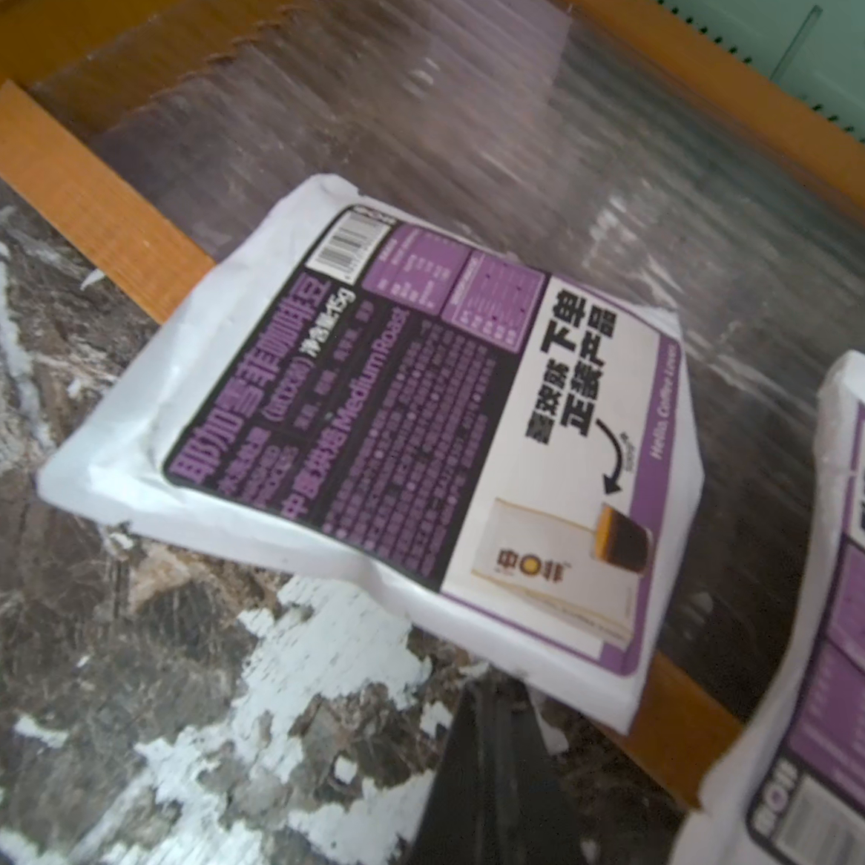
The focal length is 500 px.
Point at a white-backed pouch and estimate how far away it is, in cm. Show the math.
Pixel: (398, 415)
Endpoints: (162, 327), (686, 535)
Span in the image = √((686 − 162)² + (535 − 327)²) = 564 px
True span ≈ 11.7 cm
Depth = focal length × true span / span in the image = 500 × 11.7 / 564 = 10.4 cm
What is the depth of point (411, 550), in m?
0.09
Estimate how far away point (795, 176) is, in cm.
18.2
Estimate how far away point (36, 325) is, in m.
0.14
